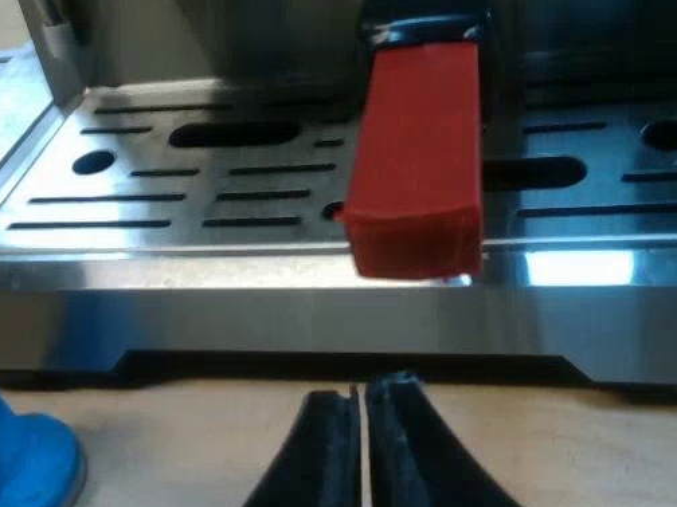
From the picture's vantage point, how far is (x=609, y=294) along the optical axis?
0.24 meters

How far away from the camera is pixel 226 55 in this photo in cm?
36.1

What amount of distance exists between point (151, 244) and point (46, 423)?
73 mm

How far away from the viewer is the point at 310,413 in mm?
101

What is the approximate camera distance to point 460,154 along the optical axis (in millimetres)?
129

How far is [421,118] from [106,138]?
24.3 centimetres

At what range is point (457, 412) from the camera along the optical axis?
11.02 inches

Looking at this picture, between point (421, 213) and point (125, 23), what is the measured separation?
278mm

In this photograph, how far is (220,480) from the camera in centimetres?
27.8

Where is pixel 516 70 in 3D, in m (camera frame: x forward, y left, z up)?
(0.330, -0.071, 0.073)

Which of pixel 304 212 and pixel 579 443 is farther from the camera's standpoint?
pixel 304 212

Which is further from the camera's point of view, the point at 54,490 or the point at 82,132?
the point at 82,132

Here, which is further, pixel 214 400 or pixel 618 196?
pixel 214 400

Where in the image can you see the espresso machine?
(226, 3)

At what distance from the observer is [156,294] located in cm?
28.0

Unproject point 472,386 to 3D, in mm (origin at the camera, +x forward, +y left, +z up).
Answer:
(286, -47, -47)

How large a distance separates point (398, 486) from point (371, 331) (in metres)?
0.18

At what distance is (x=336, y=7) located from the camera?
0.34 m

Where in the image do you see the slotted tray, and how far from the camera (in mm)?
(212, 197), 305 mm
